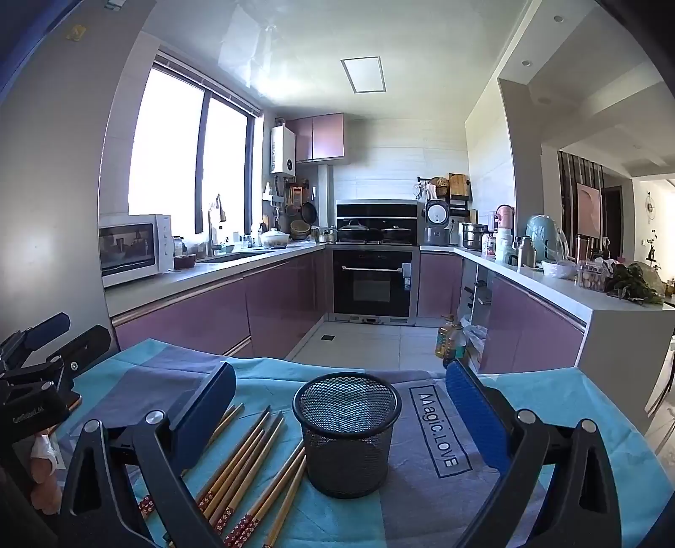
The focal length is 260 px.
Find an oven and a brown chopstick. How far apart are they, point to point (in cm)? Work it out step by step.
Oven: at (373, 276), depth ≈ 240.5 cm
Brown chopstick: at (252, 472), depth ≈ 20.0 cm
Offset across the image ≈ 51.9 cm
Depth offset = 240.5 − 20.0 = 220.5 cm
Total distance = √(offset across the image² + depth offset²) = √(51.9² + 220.5²) = 226.5 cm
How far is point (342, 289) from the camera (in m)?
2.504
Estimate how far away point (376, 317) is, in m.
2.491
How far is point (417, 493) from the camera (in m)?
0.180
